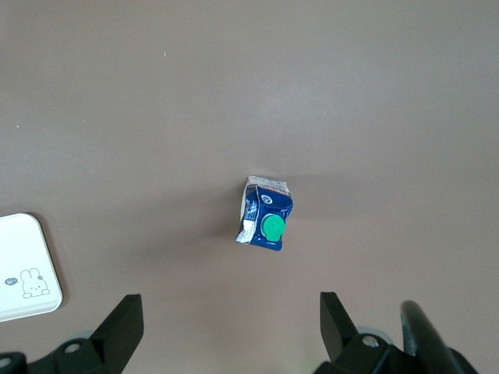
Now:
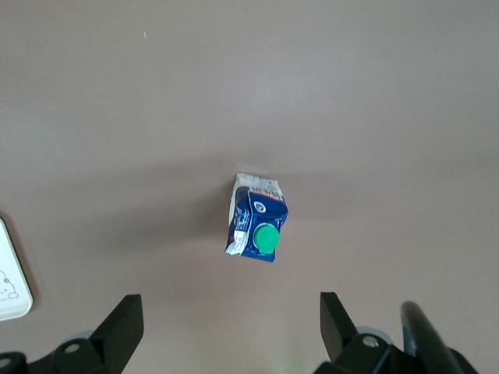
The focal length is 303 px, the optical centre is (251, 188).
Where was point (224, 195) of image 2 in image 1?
[236, 196]
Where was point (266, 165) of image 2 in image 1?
[275, 168]
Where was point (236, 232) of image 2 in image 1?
[245, 221]
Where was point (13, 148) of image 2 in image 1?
[50, 157]
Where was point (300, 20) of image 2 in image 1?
[302, 36]
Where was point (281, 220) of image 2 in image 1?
[286, 210]
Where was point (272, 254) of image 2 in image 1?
[279, 242]
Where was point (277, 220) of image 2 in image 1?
[283, 210]
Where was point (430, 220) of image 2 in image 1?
[436, 218]
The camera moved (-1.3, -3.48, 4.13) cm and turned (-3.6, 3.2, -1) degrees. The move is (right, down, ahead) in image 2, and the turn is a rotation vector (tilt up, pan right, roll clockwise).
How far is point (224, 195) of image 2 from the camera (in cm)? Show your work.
Same point in image 1: (236, 196)
Lens distortion: small
Without the rotation = (236, 196) rotated by (3.6, -3.2, 1) degrees = (219, 177)
Parallax in y = 177 - 195 = -18 px
Pixels from centre = 177 - 188 = -11 px
Depth = (focal length · move down - pixels from centre · move ahead) / parallax = (303 · (-3.48) - (-11) · 4.13) / (-18) = (-1054.44 - (-45.43)) / (-18) = -1009.01 / (-18) = 56.1 cm
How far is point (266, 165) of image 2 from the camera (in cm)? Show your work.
Same point in image 1: (275, 168)
Lens distortion: small
Without the rotation = (275, 168) rotated by (3.6, -3.2, 1) degrees = (259, 149)
Parallax in y = 149 - 165 = -16 px
Pixels from centre = 149 - 188 = -39 px
Depth = (focal length · move down - pixels from centre · move ahead) / parallax = (303 · (-3.48) - (-39) · 4.13) / (-16) = (-1054.44 - (-161.07)) / (-16) = -893.37 / (-16) = 55.8 cm
